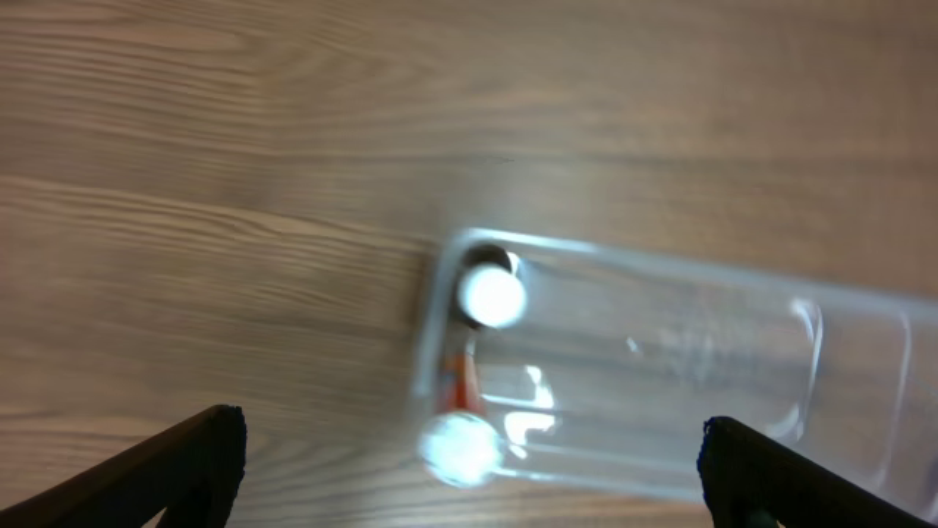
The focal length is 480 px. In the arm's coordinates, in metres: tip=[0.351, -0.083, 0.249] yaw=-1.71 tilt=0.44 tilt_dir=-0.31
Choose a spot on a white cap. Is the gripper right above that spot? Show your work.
White cap: at (493, 295)
Going straight down, the gripper lands at: (440, 304)
Error right in the image ~ 0.024 m
Error up in the image ~ 0.016 m
Image right, in the arm's axes = (cos(yaw), sin(yaw)) = (cos(-1.71), sin(-1.71)) = (-0.139, -0.990)
Image up, in the arm's axes = (-sin(yaw), cos(yaw)) = (0.990, -0.139)
Move = error right * image right + error up * image up = 0.024 * (-0.139, -0.990) + 0.016 * (0.990, -0.139) = (0.013, -0.026) m
Target = tip + move = (0.351, -0.083) + (0.013, -0.026) = (0.364, -0.109) m
Distance to move = sqrt(0.013**2 + (-0.026)**2) = 0.029 m
Lined up (within 0.02 m)? 0.029 >= 0.02, so no
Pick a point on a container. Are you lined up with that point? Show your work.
Container: at (639, 343)
Going straight down, the gripper lands at: (440, 304)
Error right in the image ~ 0.152 m
Error up in the image ~ -0.030 m
Image right, in the arm's axes = (cos(yaw), sin(yaw)) = (cos(-1.71), sin(-1.71)) = (-0.139, -0.990)
Image up, in the arm's axes = (-sin(yaw), cos(yaw)) = (0.990, -0.139)
Move = error right * image right + error up * image up = 0.152 * (-0.139, -0.990) + (-0.030) * (0.990, -0.139) = (-0.051, -0.146) m
Target = tip + move = (0.351, -0.083) + (-0.051, -0.146) = (0.300, -0.229) m
Distance to move = sqrt((-0.051)**2 + (-0.146)**2) = 0.155 m
Lined up (within 0.02 m)? 0.155 >= 0.02, so no
